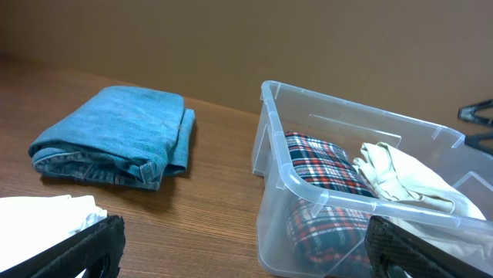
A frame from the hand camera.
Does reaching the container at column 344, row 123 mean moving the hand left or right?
Right.

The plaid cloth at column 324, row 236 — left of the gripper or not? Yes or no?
no

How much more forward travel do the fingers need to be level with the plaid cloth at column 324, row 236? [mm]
Approx. 98 millimetres.

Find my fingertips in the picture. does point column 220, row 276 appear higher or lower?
Point column 220, row 276 is lower in the picture.

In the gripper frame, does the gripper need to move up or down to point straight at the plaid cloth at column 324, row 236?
Move the gripper down.

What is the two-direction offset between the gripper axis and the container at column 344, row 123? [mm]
Go 177 millimetres right and 101 millimetres down.

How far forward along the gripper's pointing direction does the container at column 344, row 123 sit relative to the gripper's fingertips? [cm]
Around 35.2 centimetres forward.

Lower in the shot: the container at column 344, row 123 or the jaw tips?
The jaw tips are lower in the shot.

